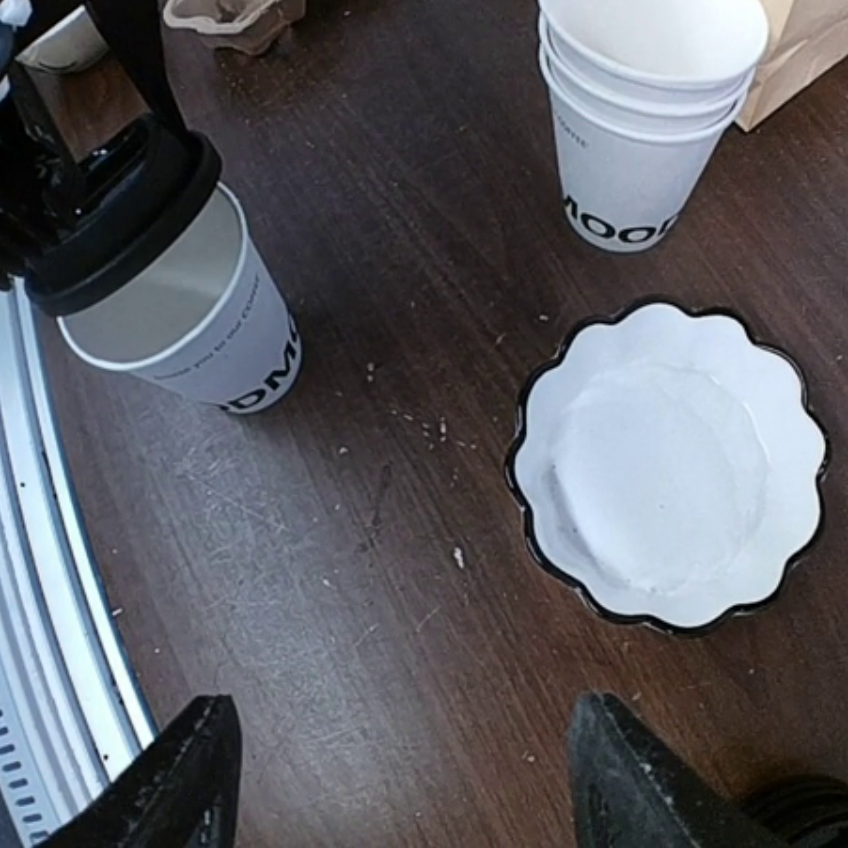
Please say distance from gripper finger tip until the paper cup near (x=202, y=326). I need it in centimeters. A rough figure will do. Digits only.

16

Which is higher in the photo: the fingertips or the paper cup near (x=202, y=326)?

the paper cup near (x=202, y=326)

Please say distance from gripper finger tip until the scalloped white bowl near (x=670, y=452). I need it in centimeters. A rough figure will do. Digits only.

22

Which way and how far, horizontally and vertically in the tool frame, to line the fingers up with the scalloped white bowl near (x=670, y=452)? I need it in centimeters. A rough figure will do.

12 right; 5 down

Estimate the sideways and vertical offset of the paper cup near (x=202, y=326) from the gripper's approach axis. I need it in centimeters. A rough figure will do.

7 left; 2 up

